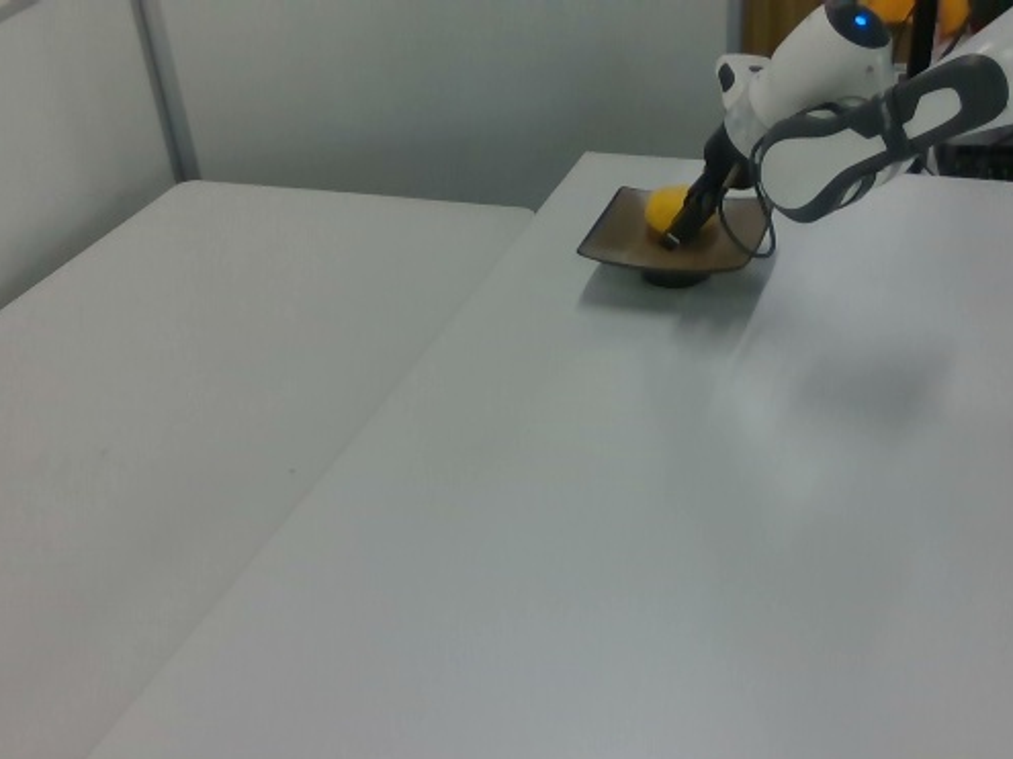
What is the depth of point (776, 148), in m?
1.20
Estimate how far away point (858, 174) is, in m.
1.16
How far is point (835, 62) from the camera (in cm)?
121.1
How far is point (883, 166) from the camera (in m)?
1.14
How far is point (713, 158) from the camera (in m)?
1.38
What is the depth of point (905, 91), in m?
1.10
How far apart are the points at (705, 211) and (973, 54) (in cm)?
38.0
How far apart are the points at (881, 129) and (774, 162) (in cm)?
11.2
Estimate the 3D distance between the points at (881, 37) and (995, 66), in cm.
18.4
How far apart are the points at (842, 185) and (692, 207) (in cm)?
24.5
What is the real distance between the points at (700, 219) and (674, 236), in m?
0.06
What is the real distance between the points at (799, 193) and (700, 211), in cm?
20.8
